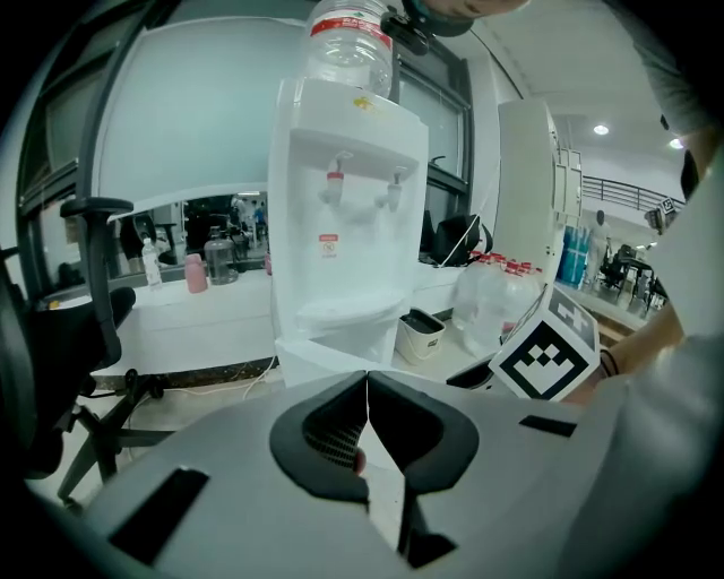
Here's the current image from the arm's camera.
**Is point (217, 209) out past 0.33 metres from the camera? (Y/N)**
Y.

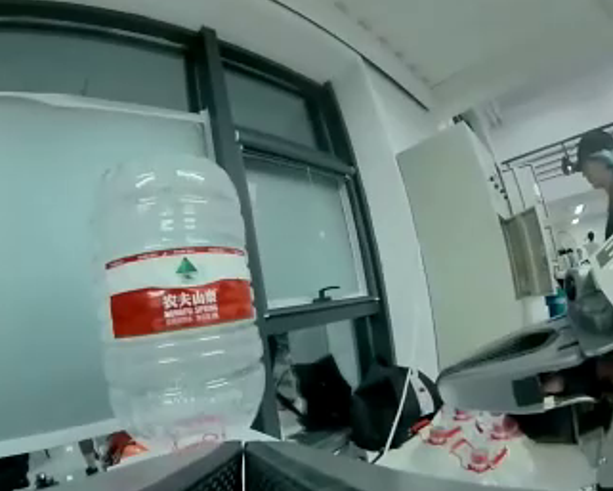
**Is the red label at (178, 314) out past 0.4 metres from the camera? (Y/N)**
N.

